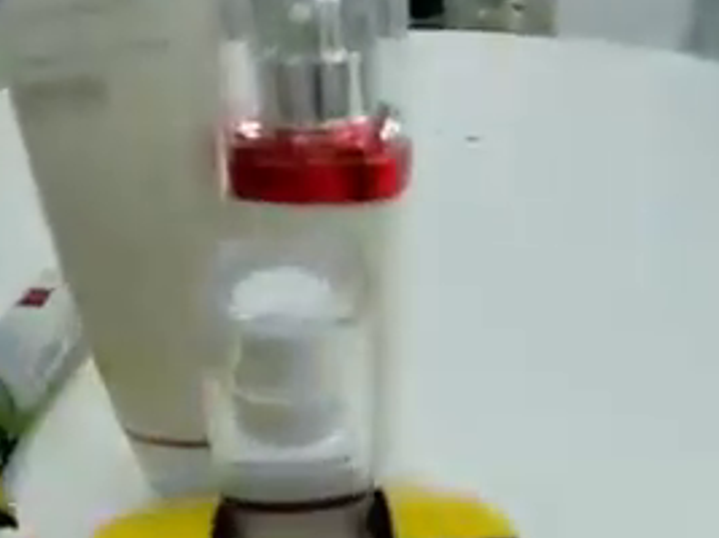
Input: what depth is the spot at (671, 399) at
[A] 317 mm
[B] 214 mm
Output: [B] 214 mm
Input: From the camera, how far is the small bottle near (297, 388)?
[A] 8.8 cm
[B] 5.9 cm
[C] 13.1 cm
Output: [A] 8.8 cm
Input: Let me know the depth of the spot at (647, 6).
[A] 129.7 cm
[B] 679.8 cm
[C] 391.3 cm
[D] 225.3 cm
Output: [D] 225.3 cm
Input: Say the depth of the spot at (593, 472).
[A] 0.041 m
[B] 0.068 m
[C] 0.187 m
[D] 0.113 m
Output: [C] 0.187 m
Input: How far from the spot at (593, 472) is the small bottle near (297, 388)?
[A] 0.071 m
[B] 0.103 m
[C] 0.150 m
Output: [C] 0.150 m
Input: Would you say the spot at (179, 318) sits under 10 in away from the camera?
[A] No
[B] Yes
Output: [B] Yes
